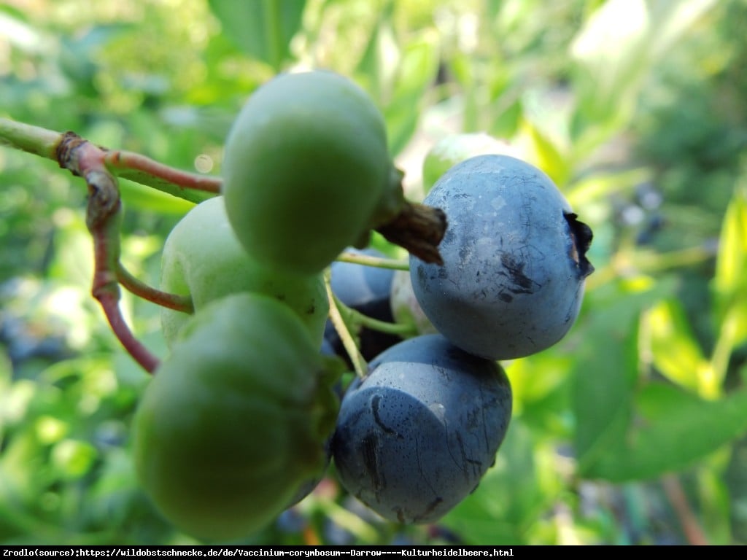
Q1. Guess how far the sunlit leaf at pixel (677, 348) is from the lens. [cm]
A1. Approx. 14.2 cm

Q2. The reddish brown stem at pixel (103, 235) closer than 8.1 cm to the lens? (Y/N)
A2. Y

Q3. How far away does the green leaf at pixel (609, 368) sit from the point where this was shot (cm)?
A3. Approx. 10.9 cm

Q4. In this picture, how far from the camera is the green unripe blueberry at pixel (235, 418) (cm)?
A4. Approx. 4.3 cm

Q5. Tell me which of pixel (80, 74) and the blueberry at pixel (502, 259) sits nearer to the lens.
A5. The blueberry at pixel (502, 259)

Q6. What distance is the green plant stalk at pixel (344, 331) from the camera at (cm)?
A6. Approx. 6.6 cm

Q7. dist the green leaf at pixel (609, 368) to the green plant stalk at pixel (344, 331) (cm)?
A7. Approx. 5.6 cm

